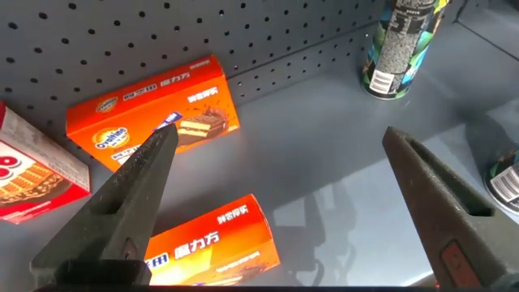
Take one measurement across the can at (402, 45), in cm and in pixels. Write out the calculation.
Physical span ≈ 6.3 cm
Edge pixels: (375, 34), (425, 54)
Apparent span = √((425 − 375)² + (54 − 34)²) = 54 px
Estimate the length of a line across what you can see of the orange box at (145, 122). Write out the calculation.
Physical span ≈ 17.1 cm
Edge pixels: (81, 146), (228, 91)
Apparent span = √((228 − 81)² + (146 − 91)²) = 157 px
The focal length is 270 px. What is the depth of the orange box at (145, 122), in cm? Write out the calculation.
Depth = focal length × physical span ÷ apparent span = 270 × 17.1 ÷ 157 = 29.4 cm
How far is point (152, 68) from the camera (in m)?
0.298
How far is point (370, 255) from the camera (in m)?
0.265
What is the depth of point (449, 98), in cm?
36.0
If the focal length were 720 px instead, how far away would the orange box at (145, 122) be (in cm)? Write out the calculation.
Depth = focal length × physical span ÷ apparent span = 720 × 17.1 ÷ 157 = 78.4 cm
